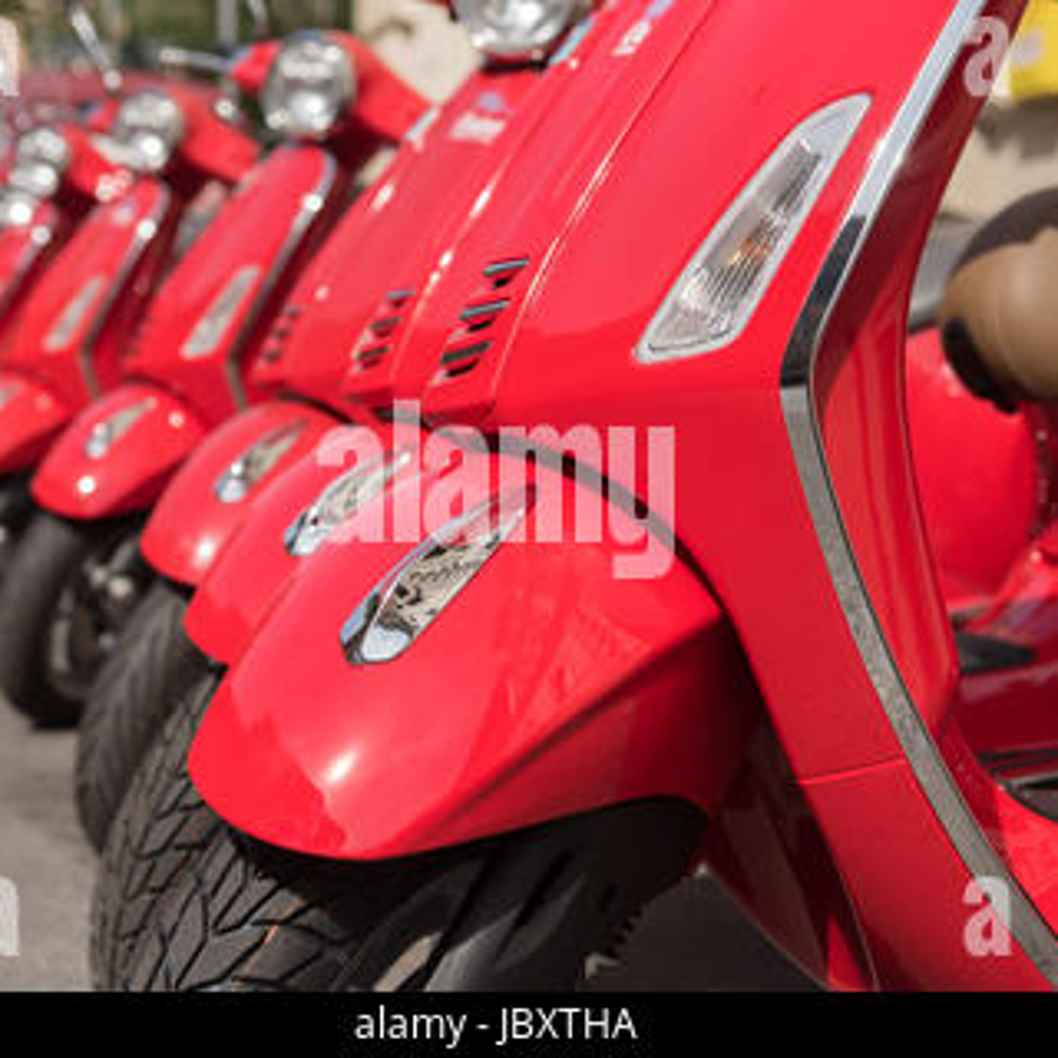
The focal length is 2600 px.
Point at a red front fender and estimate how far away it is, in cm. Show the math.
Location: (474, 692)
Edge pixels: (196, 745), (738, 652)
Apparent size = √((738 − 196)² + (745 − 652)²) = 550 px
Actual size ≈ 36.3 cm
Depth = focal length × actual size ÷ apparent size = 2600 × 36.3 ÷ 550 = 171.6 cm
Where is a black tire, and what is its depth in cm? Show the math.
Location: (365, 910)
Edge pixels: (100, 897), (682, 871)
Apparent size = √((682 − 100)² + (897 − 871)²) = 583 px
Actual size ≈ 38.7 cm
Depth = focal length × actual size ÷ apparent size = 2600 × 38.7 ÷ 583 = 172.6 cm
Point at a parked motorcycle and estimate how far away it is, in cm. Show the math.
Location: (186, 365)
Edge pixels: (8, 695), (358, 47)
Apparent size = √((358 − 8)² + (695 − 47)²) = 736 px
Actual size ≈ 102.7 cm
Depth = focal length × actual size ÷ apparent size = 2600 × 102.7 ÷ 736 = 362.8 cm
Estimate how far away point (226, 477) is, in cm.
287.7
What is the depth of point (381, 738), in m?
1.682
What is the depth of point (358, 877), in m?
1.713
